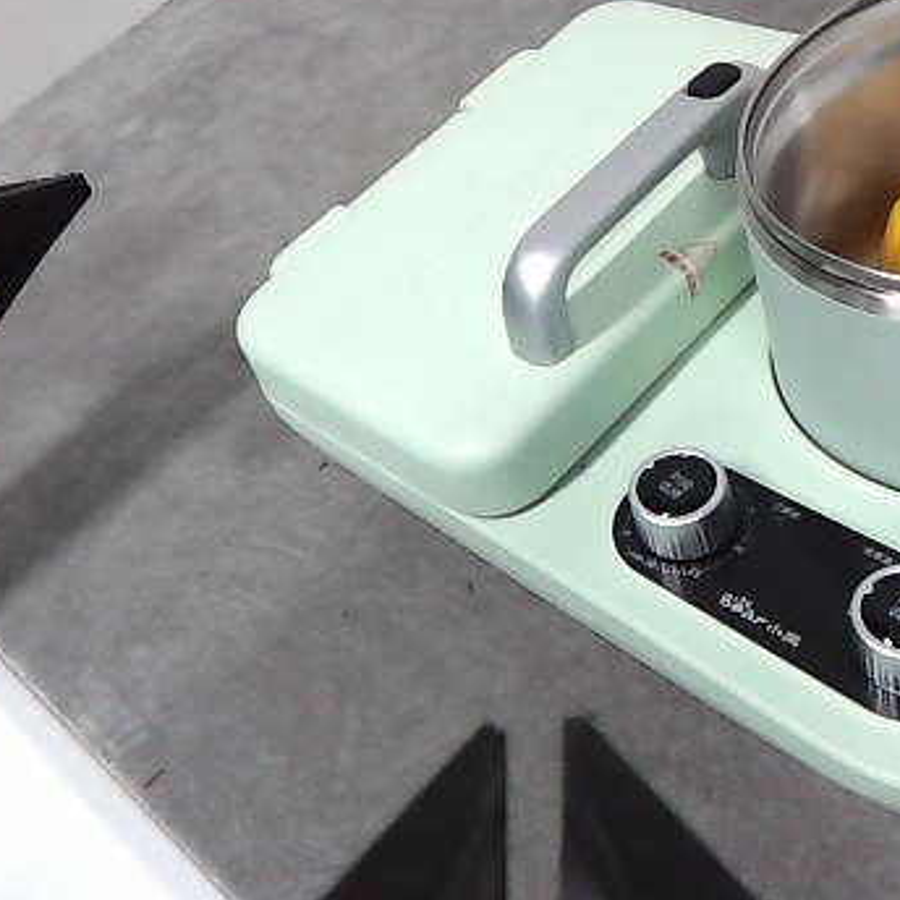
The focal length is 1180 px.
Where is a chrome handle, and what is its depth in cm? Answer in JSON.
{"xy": [702, 116], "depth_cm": 42.1}
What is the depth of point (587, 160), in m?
0.480
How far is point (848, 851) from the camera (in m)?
0.372
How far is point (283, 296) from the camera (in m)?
0.488
